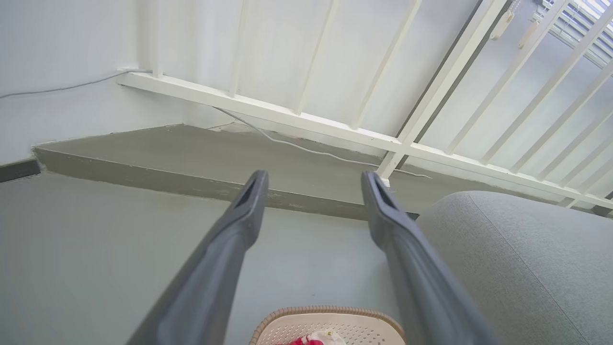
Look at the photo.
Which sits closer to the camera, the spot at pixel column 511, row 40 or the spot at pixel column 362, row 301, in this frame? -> spot at pixel column 362, row 301
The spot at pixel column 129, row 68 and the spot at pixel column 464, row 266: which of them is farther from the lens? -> spot at pixel column 129, row 68
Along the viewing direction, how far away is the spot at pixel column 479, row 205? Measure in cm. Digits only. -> 49.8
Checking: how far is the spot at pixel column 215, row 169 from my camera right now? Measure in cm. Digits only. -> 66.7
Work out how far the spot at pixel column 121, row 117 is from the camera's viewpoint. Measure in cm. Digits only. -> 63.4
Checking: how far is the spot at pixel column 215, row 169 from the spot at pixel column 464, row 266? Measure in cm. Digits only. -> 64.2
